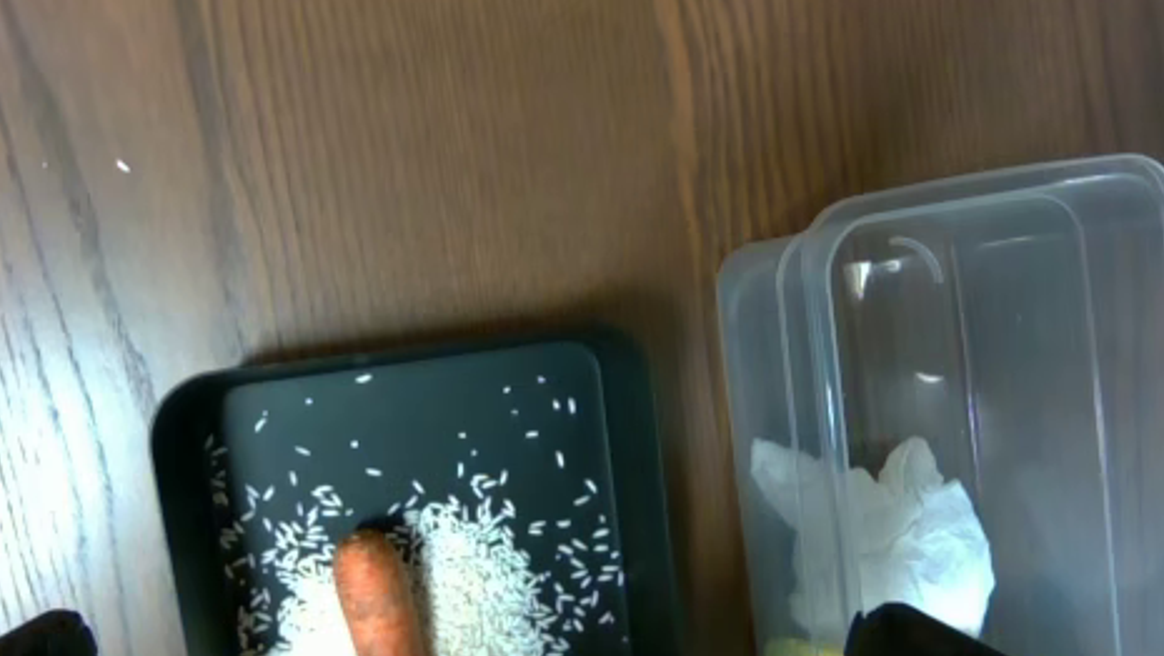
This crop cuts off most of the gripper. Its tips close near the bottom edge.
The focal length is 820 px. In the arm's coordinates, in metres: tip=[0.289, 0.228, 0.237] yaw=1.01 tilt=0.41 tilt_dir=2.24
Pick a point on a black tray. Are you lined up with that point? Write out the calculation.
Black tray: at (399, 401)
Spot straight below the gripper: (381, 402)
Gap right in the image ≈ 0.008 m
Gap up in the image ≈ 0.000 m
Image right, in the arm's axes = (cos(yaw), sin(yaw)) = (cos(1.01), sin(1.01)) = (0.532, 0.847)
Image up, in the arm's axes = (-sin(yaw), cos(yaw)) = (-0.847, 0.532)
Move = gap right · image right + gap up · image up = 0.008 · (0.532, 0.847) + 0.000 · (-0.847, 0.532) = (0.004, 0.007) m
New position = tip + move = (0.289, 0.228) + (0.004, 0.007) = (0.293, 0.235) m
Length of the move = √(0.004² + 0.007²) = 0.008 m
Lined up (within 0.02 m)? 0.008 < 0.02, so yes
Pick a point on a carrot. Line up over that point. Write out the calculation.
Carrot: at (371, 584)
Spot straight below the gripper: (381, 402)
Gap right in the image ≈ -0.004 m
Gap up in the image ≈ -0.069 m
Image right, in the arm's axes = (cos(yaw), sin(yaw)) = (cos(1.01), sin(1.01)) = (0.532, 0.847)
Image up, in the arm's axes = (-sin(yaw), cos(yaw)) = (-0.847, 0.532)
Move = gap right · image right + gap up · image up = -0.004 · (0.532, 0.847) + (-0.069) · (-0.847, 0.532) = (0.056, -0.040) m
New position = tip + move = (0.289, 0.228) + (0.056, -0.040) = (0.345, 0.188) m
Length of the move = √(0.056² + (-0.040)²) = 0.069 m
Lined up already (within 0.02 m)? 0.069 ≥ 0.02, so no
